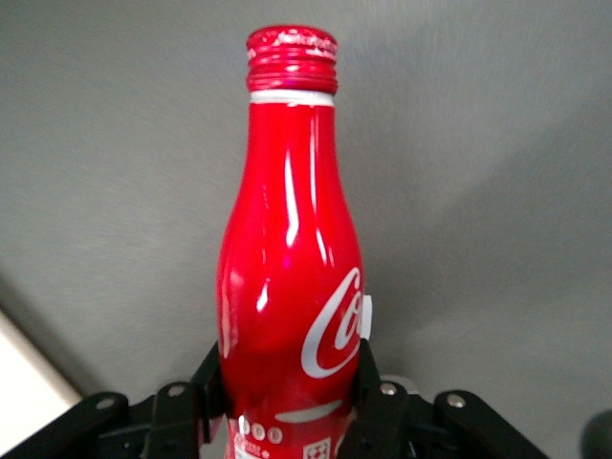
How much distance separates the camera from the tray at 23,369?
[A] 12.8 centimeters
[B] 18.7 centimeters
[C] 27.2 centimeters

[B] 18.7 centimeters

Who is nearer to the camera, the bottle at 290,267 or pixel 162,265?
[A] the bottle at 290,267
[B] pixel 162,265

[A] the bottle at 290,267

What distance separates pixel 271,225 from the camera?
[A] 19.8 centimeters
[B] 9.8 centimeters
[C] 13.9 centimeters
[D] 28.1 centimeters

[B] 9.8 centimeters

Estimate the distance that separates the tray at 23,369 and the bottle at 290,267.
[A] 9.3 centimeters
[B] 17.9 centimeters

[B] 17.9 centimeters

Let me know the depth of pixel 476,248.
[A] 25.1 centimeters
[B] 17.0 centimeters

[B] 17.0 centimeters

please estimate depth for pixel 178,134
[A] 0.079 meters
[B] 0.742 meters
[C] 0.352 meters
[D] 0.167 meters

[D] 0.167 meters

